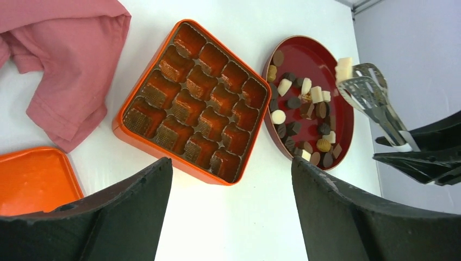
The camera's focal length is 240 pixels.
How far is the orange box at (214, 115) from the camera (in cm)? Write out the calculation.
Real span ≈ 18.3 cm
Edges: (144, 71), (254, 141)
Span in pixels = √((254 - 144)² + (141 - 71)²) = 130 px
Distance = focal length · real span / span in pixels = 240 · 18.3 / 130 = 33.8 cm
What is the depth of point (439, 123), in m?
0.326
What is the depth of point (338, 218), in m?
0.082
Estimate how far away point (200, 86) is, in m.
0.360
